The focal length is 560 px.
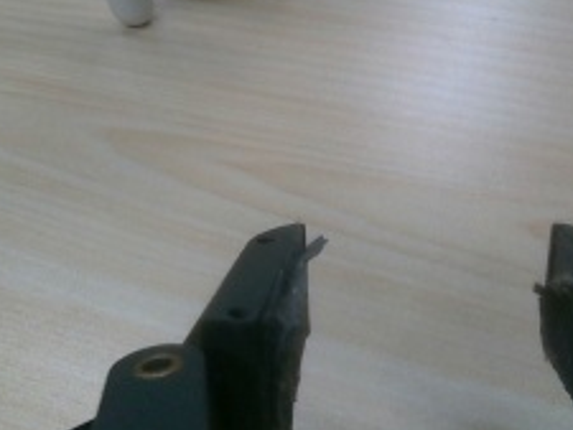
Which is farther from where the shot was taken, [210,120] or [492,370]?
[210,120]

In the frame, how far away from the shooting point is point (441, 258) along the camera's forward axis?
152 millimetres

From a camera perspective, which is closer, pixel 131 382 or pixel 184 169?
pixel 131 382

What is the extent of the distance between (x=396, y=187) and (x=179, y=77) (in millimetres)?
101

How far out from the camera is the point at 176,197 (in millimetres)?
181

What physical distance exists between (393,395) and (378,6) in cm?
18.2

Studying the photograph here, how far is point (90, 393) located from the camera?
14.0 cm

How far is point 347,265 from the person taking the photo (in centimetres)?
15.5

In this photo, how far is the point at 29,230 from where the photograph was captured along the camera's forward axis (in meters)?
0.18

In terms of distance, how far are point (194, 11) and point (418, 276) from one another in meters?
0.17

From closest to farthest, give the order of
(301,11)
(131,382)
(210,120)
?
(131,382) < (210,120) < (301,11)

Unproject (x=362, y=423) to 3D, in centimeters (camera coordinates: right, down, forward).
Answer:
(1.8, 4.8, 12.5)

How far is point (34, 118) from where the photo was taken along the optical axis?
8.51 inches

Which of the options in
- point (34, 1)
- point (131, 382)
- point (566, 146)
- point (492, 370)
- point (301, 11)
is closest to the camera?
point (131, 382)

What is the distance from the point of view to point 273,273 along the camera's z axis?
0.271 ft

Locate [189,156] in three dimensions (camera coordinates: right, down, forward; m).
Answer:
(-0.031, -0.019, 0.193)

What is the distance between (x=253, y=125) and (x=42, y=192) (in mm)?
70

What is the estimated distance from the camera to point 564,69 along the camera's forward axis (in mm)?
202

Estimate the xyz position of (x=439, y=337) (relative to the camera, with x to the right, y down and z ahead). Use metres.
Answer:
(0.039, 0.031, 0.136)

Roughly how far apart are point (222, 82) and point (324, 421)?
13.8 cm

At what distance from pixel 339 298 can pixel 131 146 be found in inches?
3.77

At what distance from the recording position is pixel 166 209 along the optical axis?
17.8 cm

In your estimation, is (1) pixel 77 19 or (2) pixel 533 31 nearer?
(2) pixel 533 31
